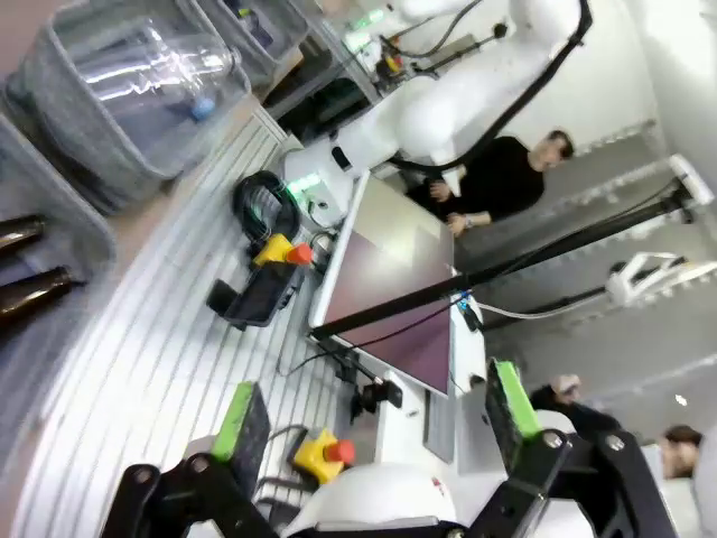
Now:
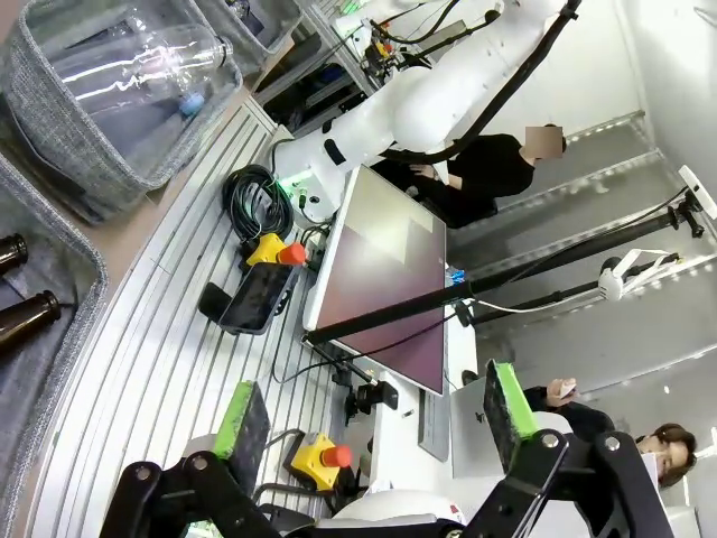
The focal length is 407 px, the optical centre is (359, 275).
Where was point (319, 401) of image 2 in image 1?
[324, 398]
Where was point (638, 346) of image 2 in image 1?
[650, 356]
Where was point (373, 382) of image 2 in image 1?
[378, 381]
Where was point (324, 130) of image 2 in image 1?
[331, 138]
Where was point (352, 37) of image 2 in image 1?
[362, 52]
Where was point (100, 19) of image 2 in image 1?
[118, 29]
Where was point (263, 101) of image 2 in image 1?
[278, 115]
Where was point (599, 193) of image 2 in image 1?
[611, 203]
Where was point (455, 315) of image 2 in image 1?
[461, 318]
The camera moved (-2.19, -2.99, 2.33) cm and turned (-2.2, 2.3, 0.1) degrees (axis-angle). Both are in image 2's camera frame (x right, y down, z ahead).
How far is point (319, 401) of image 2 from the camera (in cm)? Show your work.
Match in image 1: (324, 398)
Lens distortion: small
Corrected for the turn = (324, 398) rotated by (2.2, -2.3, -0.1) degrees = (308, 382)
Shift in y = 382 - 401 = -19 px
Pixels from centre = 382 - 275 = 107 px
Depth = (focal length * move down - pixels from centre * move ahead) / shift = (407 * (-2.99) - 107 * 2.33) / (-19) = (-1216.93 - 249.31) / (-19) = -1466.24 / (-19) = 77.2 cm
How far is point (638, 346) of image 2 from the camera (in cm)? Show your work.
Match in image 1: (650, 356)
Lens distortion: too large to triangulate
Depth by eye ~ 210.8 cm
